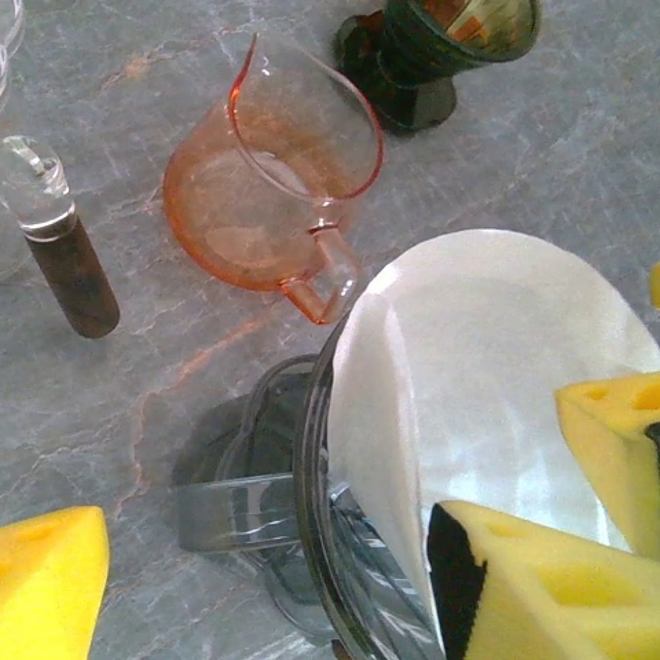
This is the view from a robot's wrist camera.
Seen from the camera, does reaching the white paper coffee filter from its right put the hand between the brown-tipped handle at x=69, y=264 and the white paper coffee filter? no
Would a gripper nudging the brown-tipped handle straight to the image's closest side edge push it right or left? left
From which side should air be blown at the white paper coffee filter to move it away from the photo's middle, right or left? left
